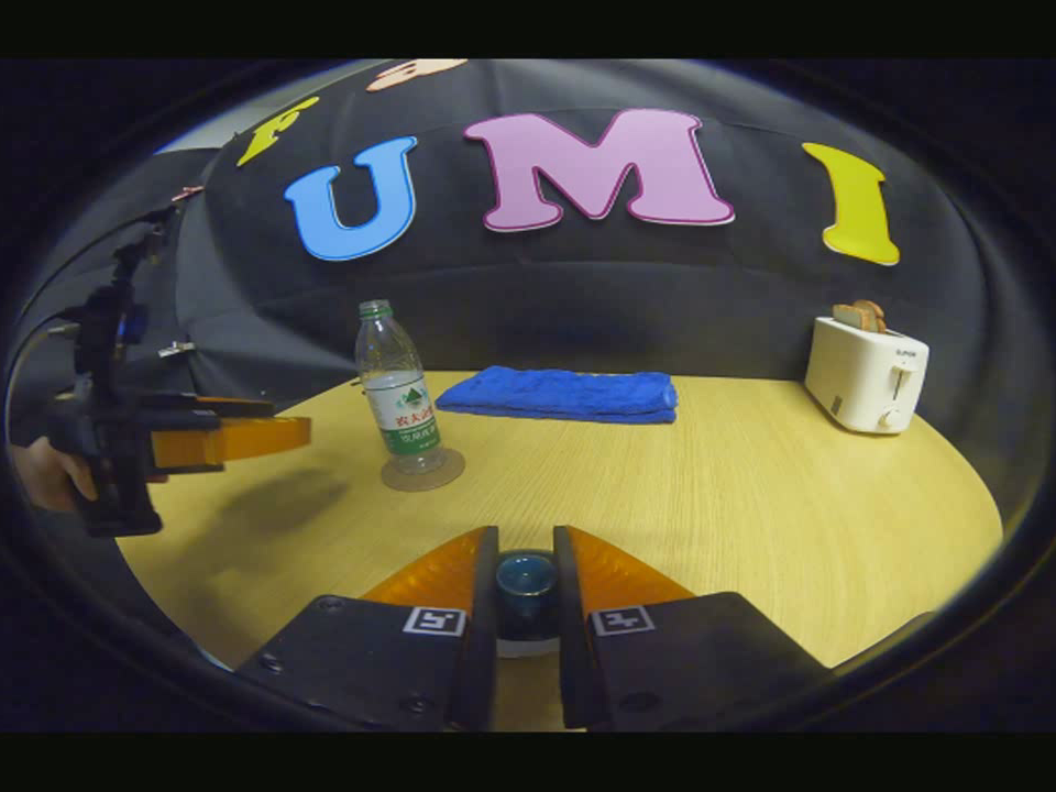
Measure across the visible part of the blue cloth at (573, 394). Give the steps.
Physical span ~ 36.1 cm
Endpoints: (446, 390), (676, 399)
Span in pixels = sqrt((676 - 446)**2 + (399 - 390)**2) = 230 px
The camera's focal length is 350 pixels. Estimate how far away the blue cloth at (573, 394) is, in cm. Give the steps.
Depth = focal length * physical span / span in pixels = 350 * 36.1 / 230 = 54.9 cm
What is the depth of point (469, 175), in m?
0.454
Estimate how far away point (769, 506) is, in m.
0.268
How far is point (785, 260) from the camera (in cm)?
41.5
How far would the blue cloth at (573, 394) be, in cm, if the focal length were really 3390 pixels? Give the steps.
Depth = focal length * physical span / span in pixels = 3390 * 36.1 / 230 = 532.1 cm
